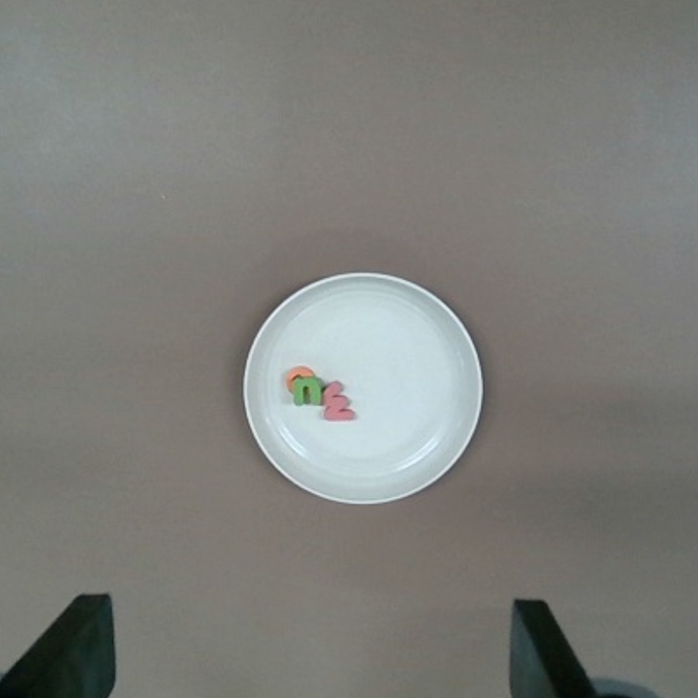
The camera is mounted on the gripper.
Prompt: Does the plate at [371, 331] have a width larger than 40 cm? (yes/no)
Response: No

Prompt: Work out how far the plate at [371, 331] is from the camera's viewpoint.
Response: 57.4 cm

